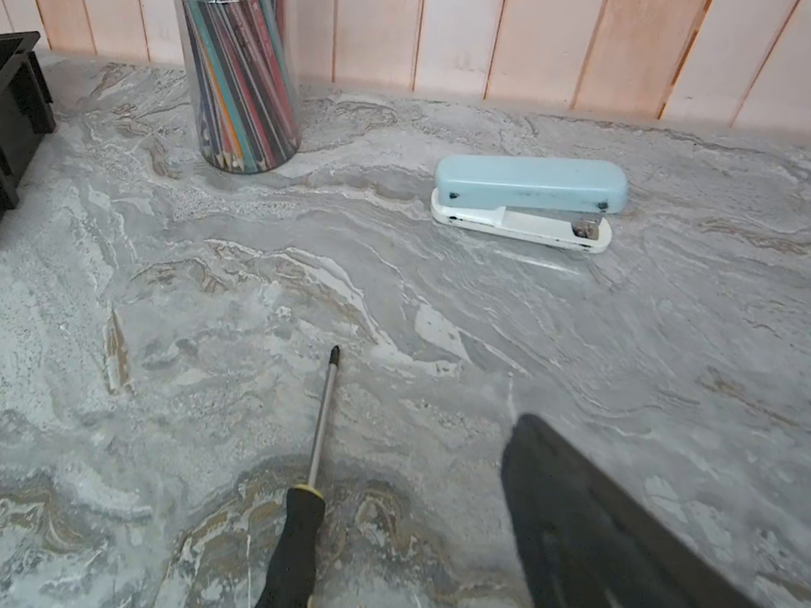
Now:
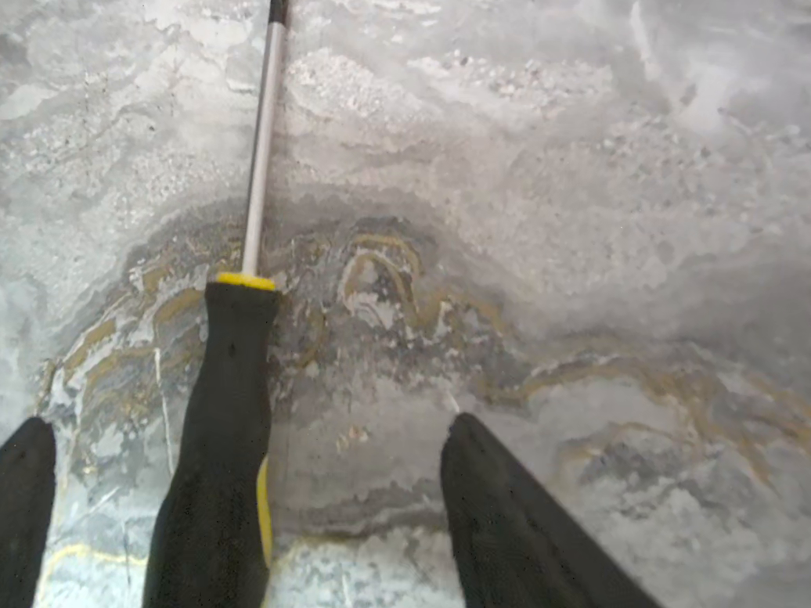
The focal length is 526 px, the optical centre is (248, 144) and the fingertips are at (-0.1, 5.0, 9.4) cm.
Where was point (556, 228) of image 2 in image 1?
[472, 505]
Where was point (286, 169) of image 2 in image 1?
[331, 443]
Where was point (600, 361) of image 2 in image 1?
[496, 587]
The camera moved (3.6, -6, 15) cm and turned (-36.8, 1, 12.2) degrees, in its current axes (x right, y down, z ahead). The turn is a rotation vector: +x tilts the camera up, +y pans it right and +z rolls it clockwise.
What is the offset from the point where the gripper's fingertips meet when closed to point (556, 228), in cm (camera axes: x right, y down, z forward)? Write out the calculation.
Match in image 1: (472, 505)
Lens distortion: small, but non-square pixels can throw off triangulation
Depth by eye ≈ 12.3 cm
Right of the camera ≈ 7.3 cm
Down from the camera ≈ 1.8 cm
From the fingertips = (right, down, depth) - fingertips = (7.3, 1.8, 12.3) - (-0.1, 5.0, 9.4) = (7.4, -3.2, 2.9) cm
Would closing now pinch that exact spot? no
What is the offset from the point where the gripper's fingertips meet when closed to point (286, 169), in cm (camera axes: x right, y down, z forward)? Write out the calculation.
Match in image 1: (331, 443)
Lens distortion: small, but non-square pixels can throw off triangulation
Depth by eye ≈ 13.8 cm
Right of the camera = (x - centre x) · depth / focal length = (286 - 248) · 13.8 / 526 = 1.0 cm
Down from the camera = (y - centre y) · depth / focal length = (169 - 144) · 13.8 / 526 = 0.7 cm
From the fingertips = (right, down, depth) - fingertips = (1.0, 0.7, 13.8) - (-0.1, 5.0, 9.4) = (1.1, -4.3, 4.4) cm
Would closing now pinch that exact spot? no
